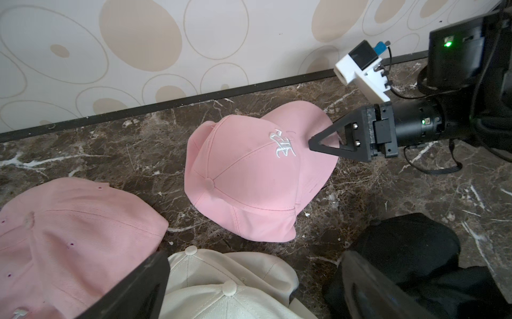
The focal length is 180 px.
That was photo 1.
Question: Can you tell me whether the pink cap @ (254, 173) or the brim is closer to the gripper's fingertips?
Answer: the pink cap

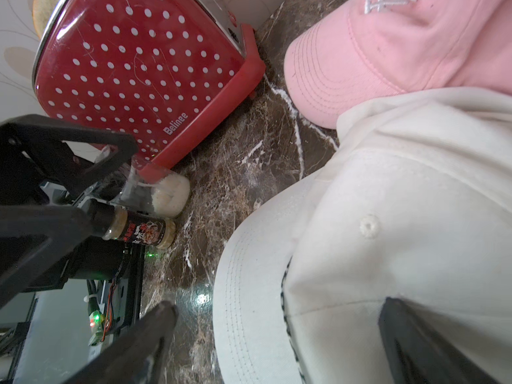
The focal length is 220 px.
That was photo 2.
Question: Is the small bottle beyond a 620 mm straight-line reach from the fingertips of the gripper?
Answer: no

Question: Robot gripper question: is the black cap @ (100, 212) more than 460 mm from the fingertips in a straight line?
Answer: no

